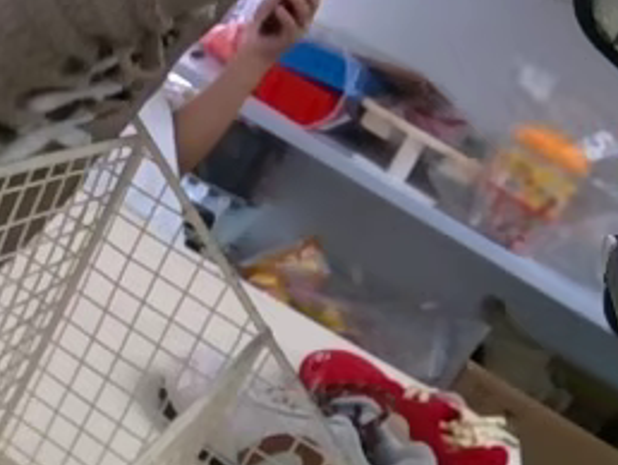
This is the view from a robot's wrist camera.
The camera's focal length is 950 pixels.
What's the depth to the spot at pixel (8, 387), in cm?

40.4 cm

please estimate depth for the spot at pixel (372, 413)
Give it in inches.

22.1 in

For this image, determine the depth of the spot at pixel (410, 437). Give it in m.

0.603 m

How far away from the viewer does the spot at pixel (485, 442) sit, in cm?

61.0 cm

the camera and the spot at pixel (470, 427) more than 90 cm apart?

no

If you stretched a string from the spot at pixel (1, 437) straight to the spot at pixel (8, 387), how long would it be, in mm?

41 mm

